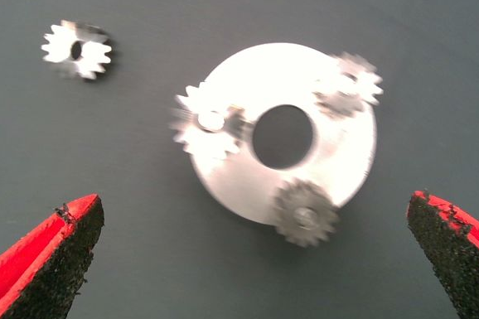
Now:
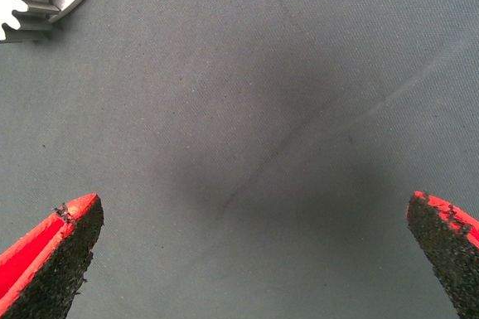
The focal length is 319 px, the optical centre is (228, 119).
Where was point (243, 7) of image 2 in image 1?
hidden
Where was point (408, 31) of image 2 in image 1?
out of view
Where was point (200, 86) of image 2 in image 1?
[394, 261]
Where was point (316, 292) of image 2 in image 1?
out of view
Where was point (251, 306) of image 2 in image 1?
out of view
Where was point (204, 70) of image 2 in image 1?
[398, 252]
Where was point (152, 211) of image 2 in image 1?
out of view
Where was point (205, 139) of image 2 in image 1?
[391, 296]
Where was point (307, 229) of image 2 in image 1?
out of view
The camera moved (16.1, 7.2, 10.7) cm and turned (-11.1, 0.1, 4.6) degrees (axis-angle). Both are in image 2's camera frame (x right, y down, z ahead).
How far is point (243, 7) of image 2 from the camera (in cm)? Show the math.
Same point in image 1: hidden, so can't triangulate
Estimated depth ≈ 16.2 cm
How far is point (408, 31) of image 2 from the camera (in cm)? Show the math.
Same point in image 1: out of view, so can't triangulate
Estimated depth ≈ 16.4 cm
